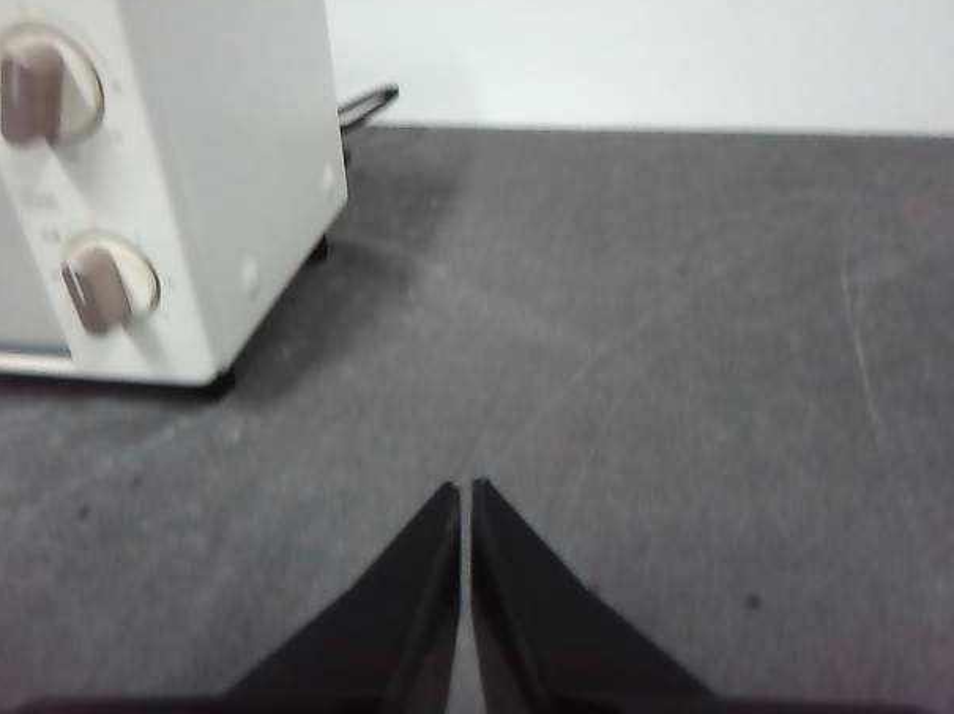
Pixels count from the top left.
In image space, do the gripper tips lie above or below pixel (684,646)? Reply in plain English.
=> The gripper tips appear above pixel (684,646) in the frame.
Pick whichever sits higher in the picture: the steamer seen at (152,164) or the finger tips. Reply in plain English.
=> The steamer seen at (152,164) is higher in the picture.
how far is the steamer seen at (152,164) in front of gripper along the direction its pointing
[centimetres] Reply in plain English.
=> The fingertips would draw even with the steamer seen at (152,164) after a forward move of 15.9 cm.
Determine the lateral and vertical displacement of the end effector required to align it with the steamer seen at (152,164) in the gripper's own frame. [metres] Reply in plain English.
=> To center the steamer seen at (152,164) on the tool axis, the gripper moves 0.113 m left and 0.036 m up.
